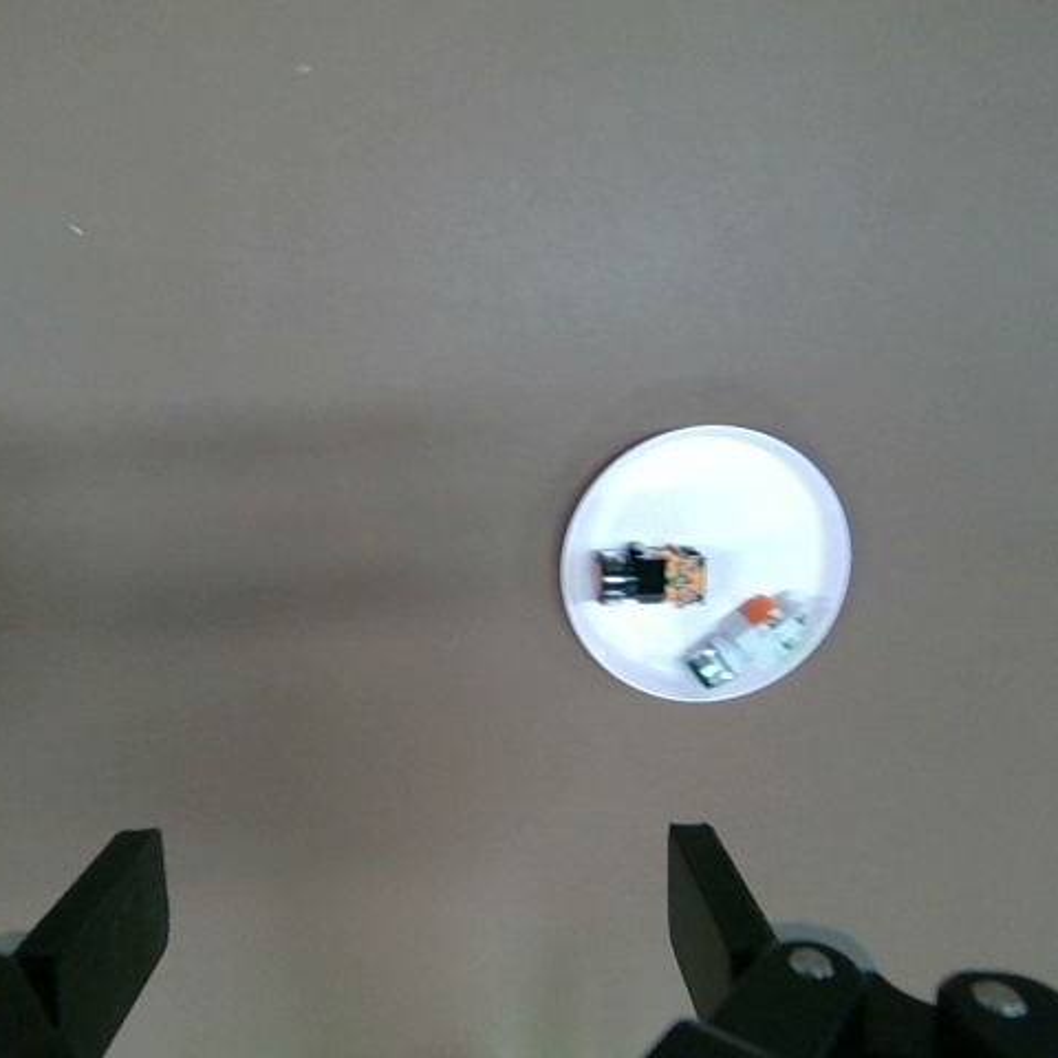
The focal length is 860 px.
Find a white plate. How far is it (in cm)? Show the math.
Pixel: (735, 494)
Edges: (560, 564), (849, 564)
Span in pixels = 849 - 560 = 289 px
Physical span ≈ 18.7 cm
Depth = focal length * physical span / span in pixels = 860 * 18.7 / 289 = 55.6 cm
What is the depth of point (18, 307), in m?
0.527
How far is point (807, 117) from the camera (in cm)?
50.2
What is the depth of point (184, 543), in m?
0.562
